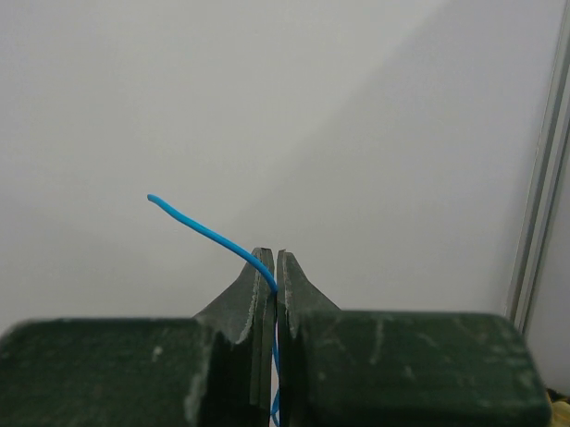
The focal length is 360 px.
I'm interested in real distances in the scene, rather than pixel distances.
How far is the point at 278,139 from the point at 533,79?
15.83 inches

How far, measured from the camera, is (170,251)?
15.07 inches

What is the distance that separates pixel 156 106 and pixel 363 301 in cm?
35.9

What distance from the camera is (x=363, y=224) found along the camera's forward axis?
1.545 ft

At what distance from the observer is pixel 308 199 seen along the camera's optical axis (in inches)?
16.99

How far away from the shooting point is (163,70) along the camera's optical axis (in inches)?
13.41

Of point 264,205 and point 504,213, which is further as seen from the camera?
point 504,213

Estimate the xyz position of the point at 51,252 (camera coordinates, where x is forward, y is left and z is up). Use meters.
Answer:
(0.339, 0.221, -0.037)

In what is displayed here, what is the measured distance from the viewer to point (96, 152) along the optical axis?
0.334 m

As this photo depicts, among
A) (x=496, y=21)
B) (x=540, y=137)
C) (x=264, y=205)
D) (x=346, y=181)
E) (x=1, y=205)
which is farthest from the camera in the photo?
(x=540, y=137)

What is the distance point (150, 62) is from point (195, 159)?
3.87 inches

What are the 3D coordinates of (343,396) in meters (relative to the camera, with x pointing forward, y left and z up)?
(0.030, -0.005, -0.015)

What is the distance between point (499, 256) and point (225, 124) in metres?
0.494

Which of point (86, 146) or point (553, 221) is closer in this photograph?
point (86, 146)

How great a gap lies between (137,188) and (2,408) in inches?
13.83

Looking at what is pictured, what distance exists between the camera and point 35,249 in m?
0.333

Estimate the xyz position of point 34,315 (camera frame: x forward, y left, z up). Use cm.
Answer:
(34.6, 24.3, -9.9)

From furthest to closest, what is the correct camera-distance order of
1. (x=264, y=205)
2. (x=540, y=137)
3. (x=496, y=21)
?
(x=540, y=137)
(x=496, y=21)
(x=264, y=205)

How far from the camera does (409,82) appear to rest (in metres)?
0.447

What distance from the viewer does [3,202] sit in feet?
1.033

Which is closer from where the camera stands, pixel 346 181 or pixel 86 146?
pixel 86 146

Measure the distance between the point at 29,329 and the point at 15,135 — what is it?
13.88 inches

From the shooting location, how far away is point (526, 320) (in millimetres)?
620
